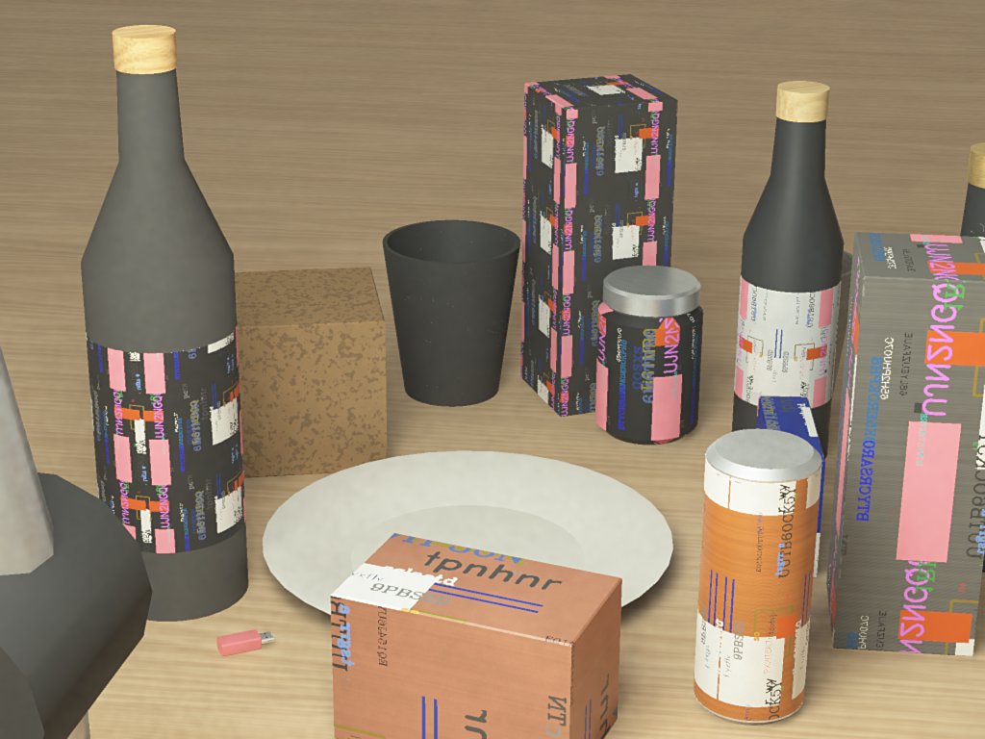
Give me the direct distance from point x=628, y=522 to the box at pixel x=911, y=447. I need it in inches. Number only.
7.9
Which is the far one, the can at pixel x=756, y=574 or point x=591, y=489?
point x=591, y=489
How far from the camera would you say the box at pixel x=911, y=447 is? I need it in inches. Number only.
37.5
please estimate depth for the bottle at pixel x=165, y=349
I need it in inches. Number only.
37.9
What's the distance to point x=618, y=317 from the camera position? I need it in inches. Number only.
47.4
